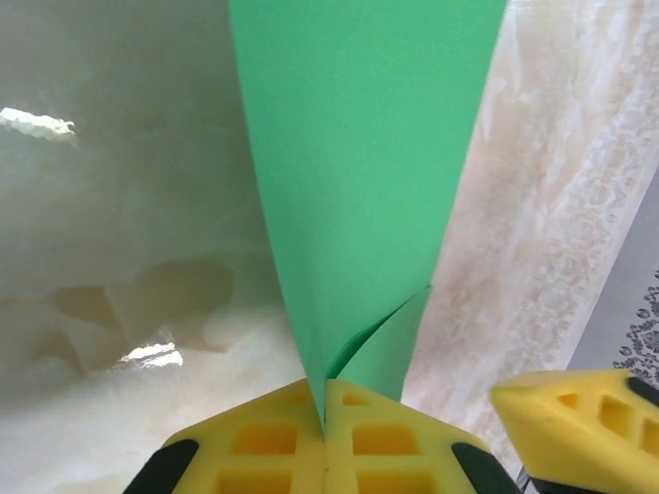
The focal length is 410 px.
Depth estimate for the surface at <484, 157>, please.
=> Around 174 millimeters
which one is more distant the surface at <628, 165> or the surface at <465, 396>
=> The surface at <628, 165>
Camera-to-surface at <423, 449> range?
=> Around 62 millimeters
